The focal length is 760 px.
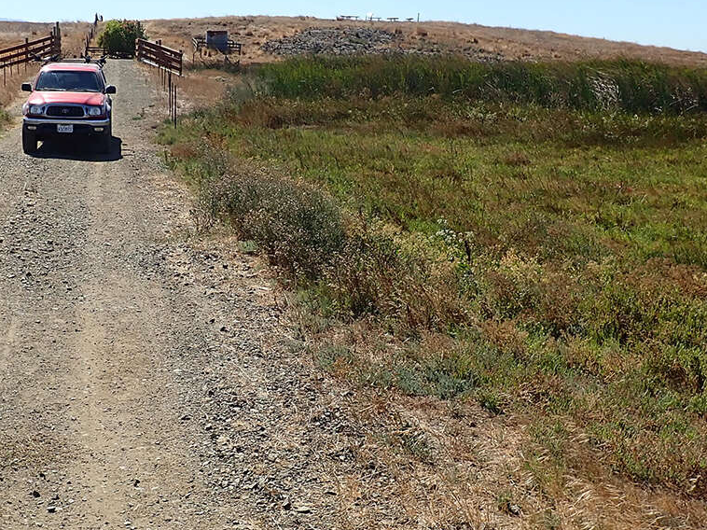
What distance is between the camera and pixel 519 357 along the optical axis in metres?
7.59

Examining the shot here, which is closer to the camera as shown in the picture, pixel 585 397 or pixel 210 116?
pixel 585 397

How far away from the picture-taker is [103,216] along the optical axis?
12.2 m

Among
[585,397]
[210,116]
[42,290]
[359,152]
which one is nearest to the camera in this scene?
[585,397]

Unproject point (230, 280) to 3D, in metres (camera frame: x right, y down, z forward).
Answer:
(-1.58, 0.20, 9.56)

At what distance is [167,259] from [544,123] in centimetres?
1796

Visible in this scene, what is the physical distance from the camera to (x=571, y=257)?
11.4 meters

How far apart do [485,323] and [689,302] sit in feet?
9.02

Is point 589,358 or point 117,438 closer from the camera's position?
point 117,438

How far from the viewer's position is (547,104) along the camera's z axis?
30014 mm

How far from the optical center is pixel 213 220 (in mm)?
12051

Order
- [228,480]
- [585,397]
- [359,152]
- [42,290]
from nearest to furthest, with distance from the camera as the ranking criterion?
[228,480]
[585,397]
[42,290]
[359,152]

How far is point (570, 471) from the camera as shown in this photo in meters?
5.47

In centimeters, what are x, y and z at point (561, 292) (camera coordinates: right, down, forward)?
(238, 33, 943)

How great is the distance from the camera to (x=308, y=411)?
20.4ft

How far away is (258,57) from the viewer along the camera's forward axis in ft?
182

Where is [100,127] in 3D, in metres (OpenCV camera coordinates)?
(-5.99, -3.27, 17.28)

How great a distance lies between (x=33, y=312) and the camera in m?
7.79

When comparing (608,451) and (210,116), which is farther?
(210,116)

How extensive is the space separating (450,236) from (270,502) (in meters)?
7.44

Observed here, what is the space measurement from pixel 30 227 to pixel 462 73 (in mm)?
23479

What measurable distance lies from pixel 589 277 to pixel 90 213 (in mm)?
7728

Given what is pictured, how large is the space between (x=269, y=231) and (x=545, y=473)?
603 cm
